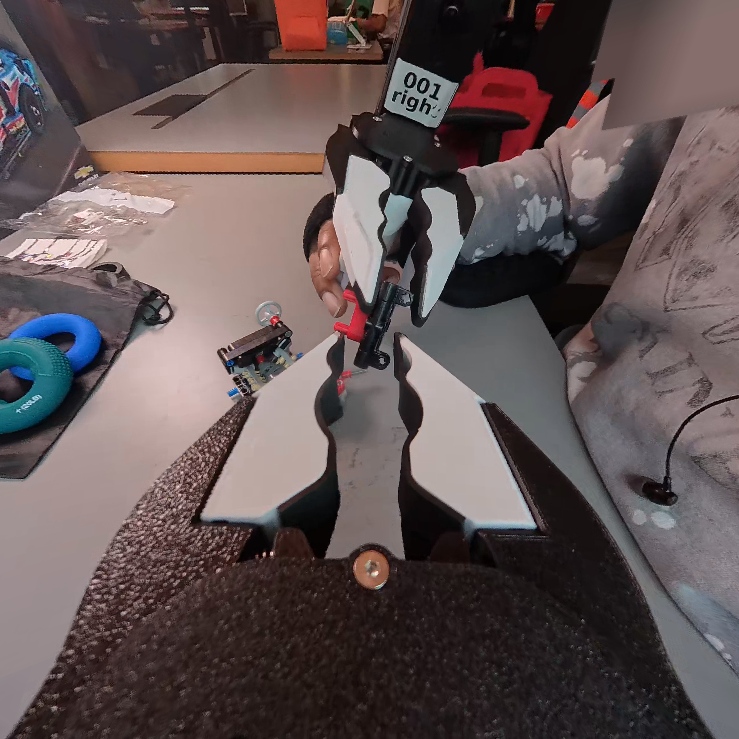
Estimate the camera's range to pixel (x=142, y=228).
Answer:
0.45 meters
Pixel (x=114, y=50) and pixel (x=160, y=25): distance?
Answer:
0.59 meters
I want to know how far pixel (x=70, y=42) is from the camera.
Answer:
2.35 meters
